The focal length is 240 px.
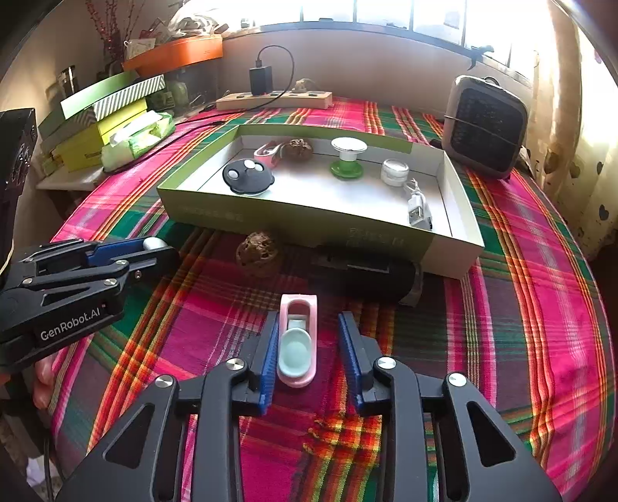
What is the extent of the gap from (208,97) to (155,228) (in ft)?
1.852

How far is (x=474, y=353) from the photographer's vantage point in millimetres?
111

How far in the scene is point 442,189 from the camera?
205mm

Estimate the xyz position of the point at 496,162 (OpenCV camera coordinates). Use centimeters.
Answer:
(25.4, -13.0, 22.4)

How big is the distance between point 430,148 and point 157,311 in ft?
0.933

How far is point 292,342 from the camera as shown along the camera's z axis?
0.103 meters

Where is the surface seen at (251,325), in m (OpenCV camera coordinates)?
(-0.032, 0.038, 0.128)

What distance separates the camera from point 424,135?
33.4 cm

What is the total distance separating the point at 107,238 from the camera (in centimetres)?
17.9

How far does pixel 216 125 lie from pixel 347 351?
16.67 inches

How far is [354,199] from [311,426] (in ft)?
0.569

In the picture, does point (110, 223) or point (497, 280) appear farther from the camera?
point (110, 223)

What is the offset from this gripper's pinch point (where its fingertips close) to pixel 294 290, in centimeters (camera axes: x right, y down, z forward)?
(-0.9, -1.7, 1.4)

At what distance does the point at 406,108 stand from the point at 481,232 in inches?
18.55

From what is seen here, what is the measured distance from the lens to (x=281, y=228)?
0.501 ft

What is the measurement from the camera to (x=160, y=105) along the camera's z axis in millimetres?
444

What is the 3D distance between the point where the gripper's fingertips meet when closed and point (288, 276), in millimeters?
35

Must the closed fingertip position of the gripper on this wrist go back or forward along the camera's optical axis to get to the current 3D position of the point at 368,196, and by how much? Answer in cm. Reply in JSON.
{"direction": "forward", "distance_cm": 7.2}

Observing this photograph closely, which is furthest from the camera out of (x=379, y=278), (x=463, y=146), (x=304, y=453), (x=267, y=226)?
(x=463, y=146)

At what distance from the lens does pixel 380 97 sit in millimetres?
476

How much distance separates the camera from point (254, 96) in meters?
0.413

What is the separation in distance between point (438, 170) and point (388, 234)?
15.4cm

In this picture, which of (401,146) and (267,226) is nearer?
(267,226)

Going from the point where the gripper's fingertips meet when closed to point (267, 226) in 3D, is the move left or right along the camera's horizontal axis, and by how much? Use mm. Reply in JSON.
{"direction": "left", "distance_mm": 28}

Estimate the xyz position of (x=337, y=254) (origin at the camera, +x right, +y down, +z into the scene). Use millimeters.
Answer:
(18, -3, 137)

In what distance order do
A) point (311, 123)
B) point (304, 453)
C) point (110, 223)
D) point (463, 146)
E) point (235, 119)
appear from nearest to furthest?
1. point (304, 453)
2. point (110, 223)
3. point (463, 146)
4. point (311, 123)
5. point (235, 119)

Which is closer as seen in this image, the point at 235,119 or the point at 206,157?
the point at 206,157
